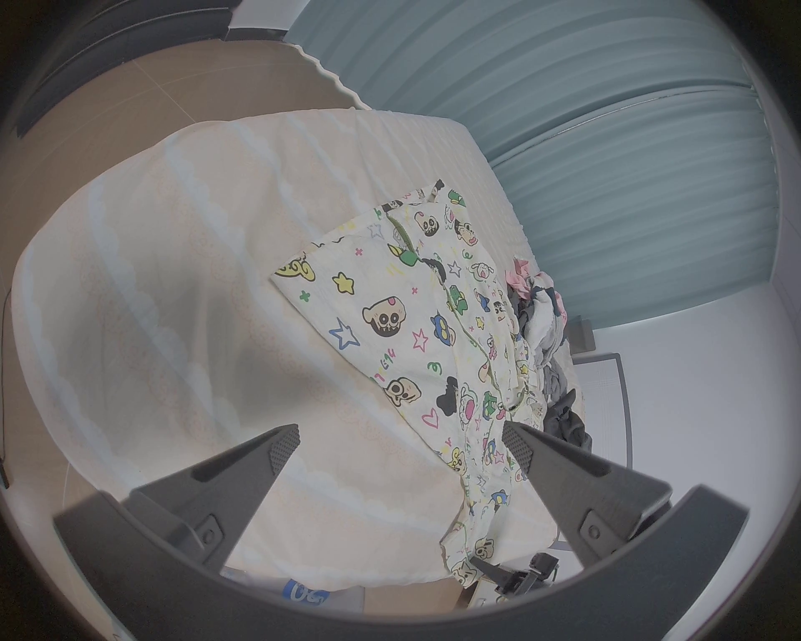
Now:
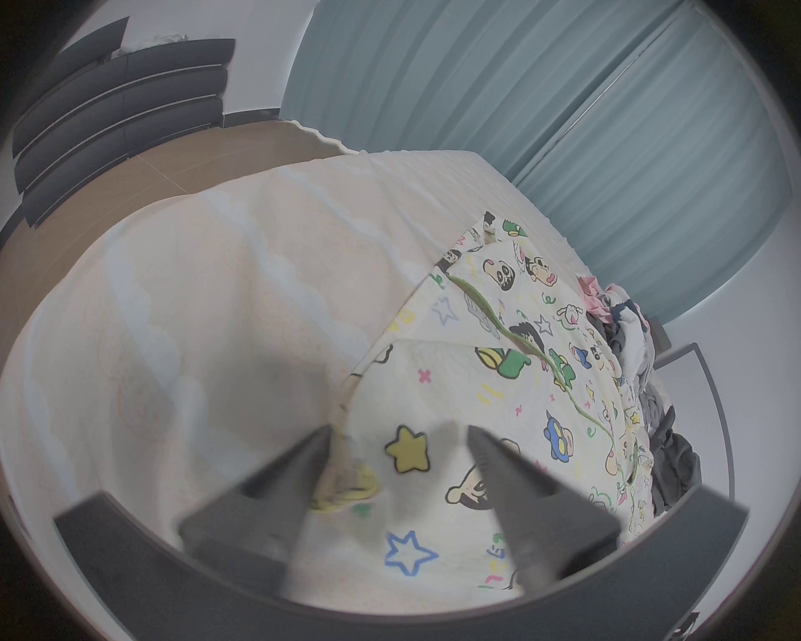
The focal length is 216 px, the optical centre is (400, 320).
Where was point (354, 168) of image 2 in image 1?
[342, 124]
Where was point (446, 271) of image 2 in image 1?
[386, 211]
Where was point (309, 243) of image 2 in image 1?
[303, 175]
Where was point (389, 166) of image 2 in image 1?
[370, 126]
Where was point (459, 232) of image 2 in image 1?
[408, 190]
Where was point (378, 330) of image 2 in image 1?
[333, 230]
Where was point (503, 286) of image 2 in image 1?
[427, 232]
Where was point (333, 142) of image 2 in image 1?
[331, 76]
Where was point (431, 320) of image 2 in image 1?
[365, 235]
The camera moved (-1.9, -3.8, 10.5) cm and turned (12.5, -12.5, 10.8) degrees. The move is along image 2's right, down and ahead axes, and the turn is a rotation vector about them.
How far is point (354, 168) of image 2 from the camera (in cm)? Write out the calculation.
Match in image 1: (342, 124)
Lens distortion: too large to triangulate
Depth: about 21.8 cm
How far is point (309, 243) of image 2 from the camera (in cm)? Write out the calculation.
Match in image 1: (303, 175)
Lens distortion: too large to triangulate
Depth: about 12.9 cm
